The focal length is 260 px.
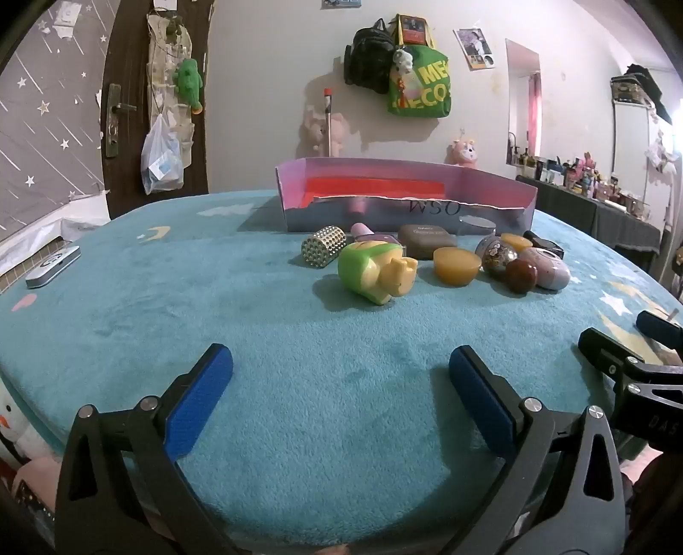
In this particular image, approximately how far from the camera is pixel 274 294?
0.545 feet

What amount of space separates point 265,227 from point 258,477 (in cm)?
26.2

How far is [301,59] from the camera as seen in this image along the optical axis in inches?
40.18

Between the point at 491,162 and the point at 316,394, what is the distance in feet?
5.41

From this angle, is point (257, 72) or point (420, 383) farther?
point (257, 72)

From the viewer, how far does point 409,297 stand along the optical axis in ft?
0.54

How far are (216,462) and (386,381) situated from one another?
0.08 meters

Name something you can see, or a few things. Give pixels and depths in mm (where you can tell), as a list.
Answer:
- brown case (425, 240): 211 mm
- silver tin (52, 267)
- studded silver cylinder (323, 246): 192 mm
- open pink cardboard box (491, 211): 256 mm
- red-brown ball (522, 276): 155 mm

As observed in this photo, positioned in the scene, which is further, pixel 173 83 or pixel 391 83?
pixel 391 83

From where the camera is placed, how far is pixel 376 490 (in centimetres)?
6.1

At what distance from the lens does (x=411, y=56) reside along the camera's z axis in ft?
2.79

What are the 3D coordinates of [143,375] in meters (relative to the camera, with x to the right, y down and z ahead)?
(-0.096, 0.050, 0.095)

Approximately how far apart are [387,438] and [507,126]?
68.65 inches

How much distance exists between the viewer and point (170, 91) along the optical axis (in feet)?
2.38

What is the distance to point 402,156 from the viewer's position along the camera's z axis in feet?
4.19

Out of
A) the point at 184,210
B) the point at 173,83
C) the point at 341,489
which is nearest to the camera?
the point at 341,489

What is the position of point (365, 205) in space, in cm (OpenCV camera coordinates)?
(2.6, -6.5, 25.0)

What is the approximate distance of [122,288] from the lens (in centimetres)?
16.3
